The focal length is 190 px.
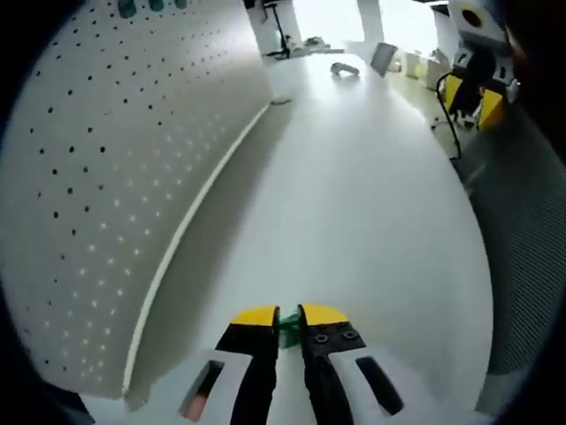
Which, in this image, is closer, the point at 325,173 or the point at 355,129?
the point at 325,173

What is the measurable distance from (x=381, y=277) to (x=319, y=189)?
12.5 centimetres

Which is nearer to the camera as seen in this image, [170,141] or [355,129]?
[170,141]

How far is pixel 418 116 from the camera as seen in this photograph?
0.299 m

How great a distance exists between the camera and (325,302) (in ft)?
0.477

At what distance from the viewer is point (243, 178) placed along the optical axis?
26.6 centimetres

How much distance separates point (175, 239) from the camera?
0.709 ft

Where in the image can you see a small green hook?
(287,328)

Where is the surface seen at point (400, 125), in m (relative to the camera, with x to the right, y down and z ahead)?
(0.223, -0.176, 0.284)

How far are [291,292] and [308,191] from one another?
120 millimetres

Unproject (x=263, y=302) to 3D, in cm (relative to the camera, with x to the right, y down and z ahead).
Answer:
(-2.0, 7.7, 15.6)

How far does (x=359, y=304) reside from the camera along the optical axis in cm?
13.8

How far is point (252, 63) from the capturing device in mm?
331

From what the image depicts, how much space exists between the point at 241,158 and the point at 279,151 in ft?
0.210

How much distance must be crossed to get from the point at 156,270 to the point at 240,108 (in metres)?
0.322

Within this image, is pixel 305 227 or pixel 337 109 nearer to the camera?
pixel 305 227

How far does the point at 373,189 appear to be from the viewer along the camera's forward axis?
8.13 inches

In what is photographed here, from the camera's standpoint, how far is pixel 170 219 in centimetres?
20.7

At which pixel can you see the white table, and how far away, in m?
(371,204), 0.194 m
